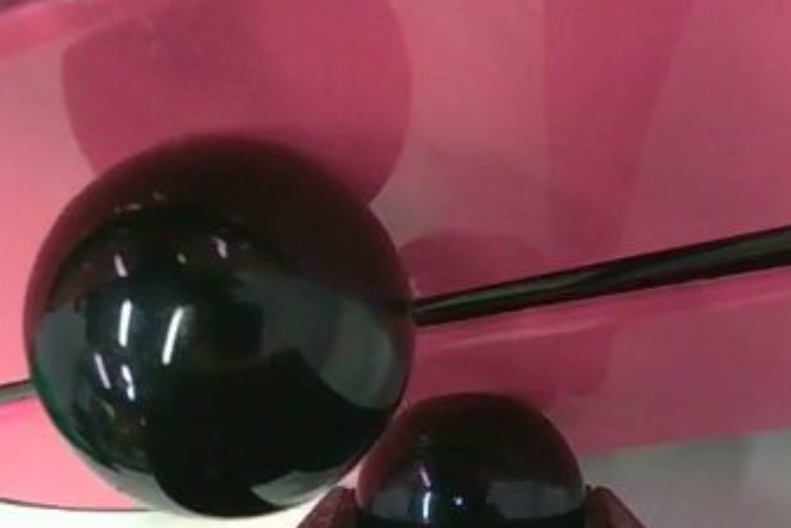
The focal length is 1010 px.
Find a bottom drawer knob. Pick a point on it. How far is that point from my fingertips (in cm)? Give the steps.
Where the fingertips would meet: pixel (470, 505), depth: about 15.0 cm
Bottom drawer knob: pixel (471, 494), depth: about 12.1 cm
Ahead = object depth - fingertip depth = 12.1 - 15.0 = -2.9 cm
Right of the fingertips: about 0.0 cm
Down from the fingertips: about -0.5 cm
Straight-line distance = sqrt(ahead^2 + right^2 + down^2) = sqrt((-2.9)^2 + 0.0^2 + (-0.5)^2) = 2.9 cm
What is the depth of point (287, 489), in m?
0.078
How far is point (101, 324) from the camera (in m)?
0.071
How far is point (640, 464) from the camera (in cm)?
16.1
